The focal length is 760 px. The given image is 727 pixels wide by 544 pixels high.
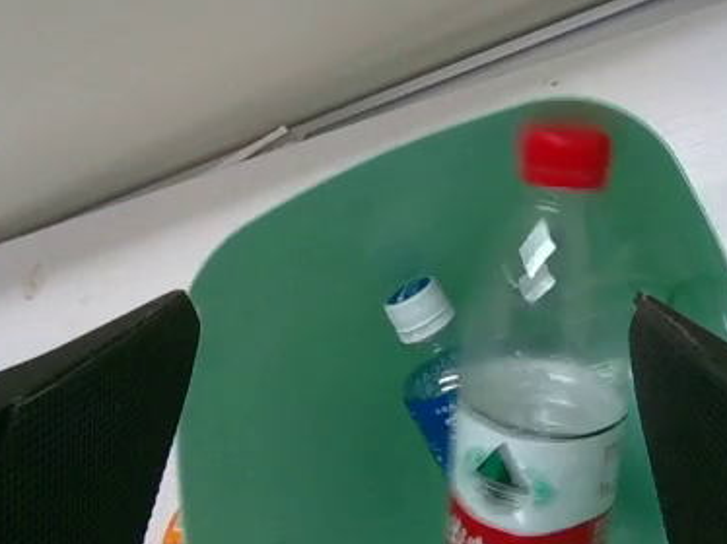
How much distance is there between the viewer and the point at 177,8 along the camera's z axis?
496 millimetres

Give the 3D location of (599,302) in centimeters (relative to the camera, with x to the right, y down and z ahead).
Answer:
(9.5, 1.2, 30.0)

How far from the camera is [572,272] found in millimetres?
301

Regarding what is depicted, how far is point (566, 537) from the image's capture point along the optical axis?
1.000 ft

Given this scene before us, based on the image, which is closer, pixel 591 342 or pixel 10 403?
pixel 10 403

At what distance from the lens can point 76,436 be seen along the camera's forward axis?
0.109m

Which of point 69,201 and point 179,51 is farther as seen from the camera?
point 69,201

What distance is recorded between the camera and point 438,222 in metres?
0.327

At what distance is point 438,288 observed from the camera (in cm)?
37.2

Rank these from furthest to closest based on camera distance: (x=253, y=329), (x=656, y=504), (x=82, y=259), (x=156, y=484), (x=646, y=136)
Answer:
(x=82, y=259) > (x=656, y=504) > (x=253, y=329) > (x=646, y=136) > (x=156, y=484)

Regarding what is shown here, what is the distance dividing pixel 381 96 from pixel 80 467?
0.530 meters

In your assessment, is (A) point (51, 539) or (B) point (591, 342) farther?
(B) point (591, 342)

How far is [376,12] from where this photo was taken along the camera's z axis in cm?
52.4

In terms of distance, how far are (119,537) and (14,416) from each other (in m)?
0.038

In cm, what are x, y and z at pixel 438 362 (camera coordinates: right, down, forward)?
(3.8, 4.5, 38.1)

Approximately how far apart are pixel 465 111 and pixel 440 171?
0.939ft

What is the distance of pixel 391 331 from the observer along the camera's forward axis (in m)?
0.387

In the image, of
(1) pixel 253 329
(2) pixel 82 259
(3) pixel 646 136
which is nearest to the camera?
(3) pixel 646 136

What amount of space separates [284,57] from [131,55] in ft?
0.347

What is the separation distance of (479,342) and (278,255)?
0.096m

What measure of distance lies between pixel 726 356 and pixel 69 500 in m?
0.094

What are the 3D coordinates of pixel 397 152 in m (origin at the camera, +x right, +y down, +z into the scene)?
(0.013, -0.045, 0.284)

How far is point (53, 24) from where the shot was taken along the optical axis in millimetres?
495
